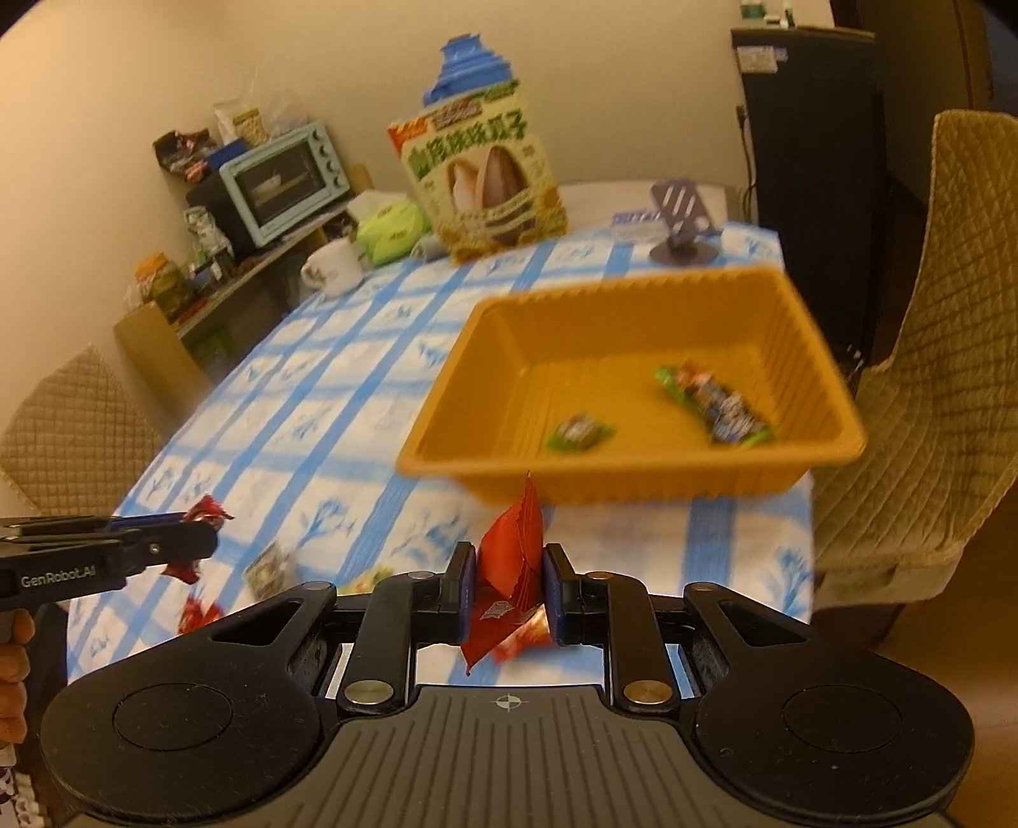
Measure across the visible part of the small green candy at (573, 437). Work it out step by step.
True span ≈ 4.2 cm
Edges: (552, 450), (600, 421)
Span in the image = √((600 − 552)² + (450 − 421)²) = 56 px
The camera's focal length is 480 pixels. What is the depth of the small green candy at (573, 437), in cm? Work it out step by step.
Distance = focal length × true span ÷ span in the image = 480 × 4.2 ÷ 56 = 36.0 cm
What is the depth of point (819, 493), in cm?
60.3
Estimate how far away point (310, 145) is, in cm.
128.8
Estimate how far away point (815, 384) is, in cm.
25.2
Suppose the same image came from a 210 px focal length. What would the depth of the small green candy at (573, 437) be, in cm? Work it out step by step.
Distance = focal length × true span ÷ span in the image = 210 × 4.2 ÷ 56 = 15.8 cm
